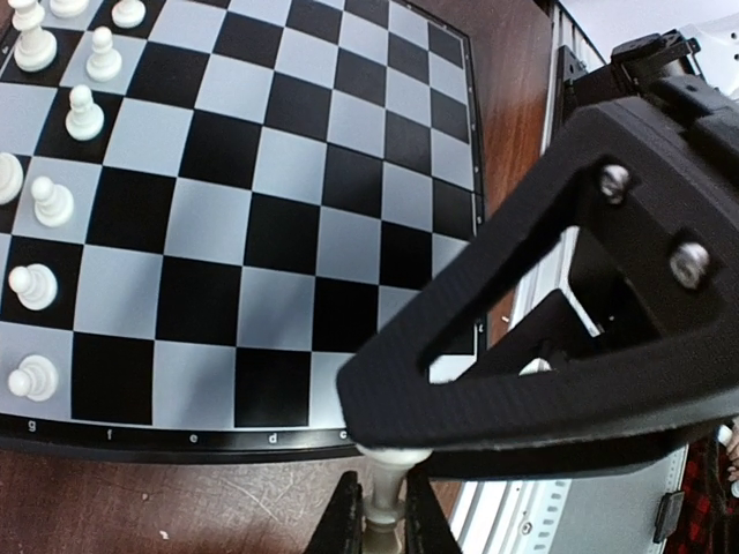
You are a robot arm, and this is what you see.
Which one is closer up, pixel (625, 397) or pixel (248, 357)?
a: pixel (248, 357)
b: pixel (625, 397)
b
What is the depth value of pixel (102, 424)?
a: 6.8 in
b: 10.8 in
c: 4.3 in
c
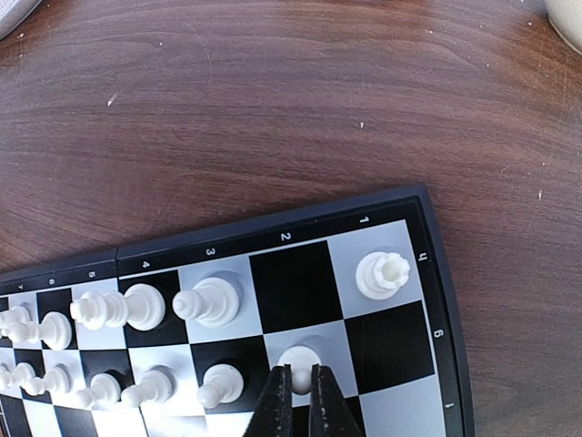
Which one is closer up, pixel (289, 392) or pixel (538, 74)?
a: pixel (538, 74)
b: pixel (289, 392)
b
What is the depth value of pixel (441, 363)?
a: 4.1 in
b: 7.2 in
a
